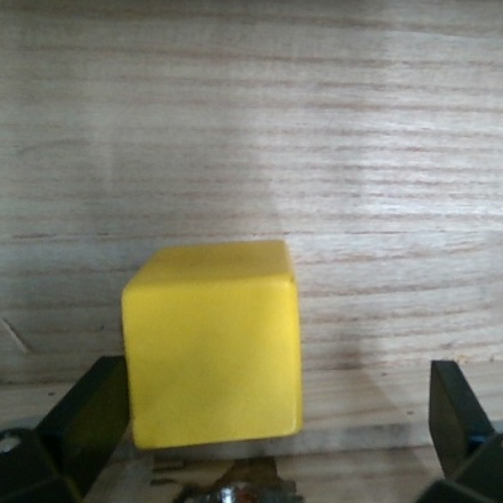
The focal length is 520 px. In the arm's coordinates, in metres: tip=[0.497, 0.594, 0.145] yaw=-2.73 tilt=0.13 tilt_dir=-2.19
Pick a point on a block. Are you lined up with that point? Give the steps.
Block: at (212, 343)
Going straight down, the gripper lands at: (283, 373)
Error right in the picture ≈ -0.021 m
Error up in the picture ≈ 0.017 m
Picture right, in the arm's axes = (cos(yaw), sin(yaw)) = (cos(-2.73), sin(-2.73)) = (-0.916, -0.400)
Picture up, in the arm's axes = (-sin(yaw), cos(yaw)) = (0.400, -0.916)
Move = error right * picture right + error up * picture up = -0.021 * (-0.916, -0.400) + 0.017 * (0.400, -0.916) = (0.026, -0.007) m
Target = tip + move = (0.497, 0.594) + (0.026, -0.007) = (0.523, 0.587) m
Length of the move = sqrt(0.026^2 + (-0.007)^2) = 0.027 m
Lined up (within 0.02 m)? 0.027 >= 0.02, so no
